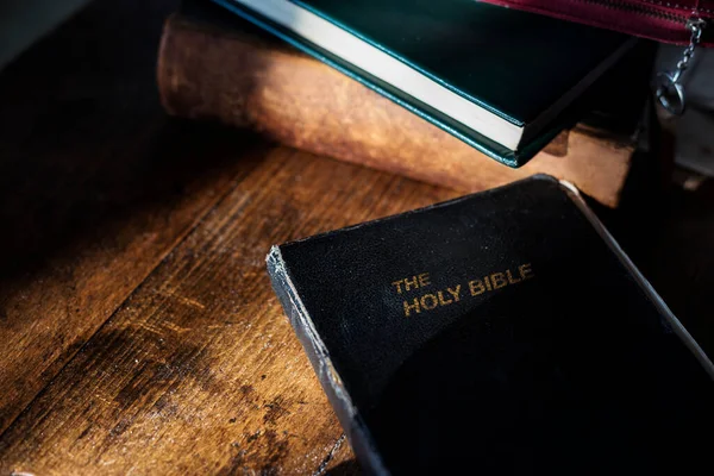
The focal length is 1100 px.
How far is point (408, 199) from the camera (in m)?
0.490
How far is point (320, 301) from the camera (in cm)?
40.8
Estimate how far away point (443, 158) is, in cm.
48.2
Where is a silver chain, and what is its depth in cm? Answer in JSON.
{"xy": [675, 77], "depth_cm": 45.3}
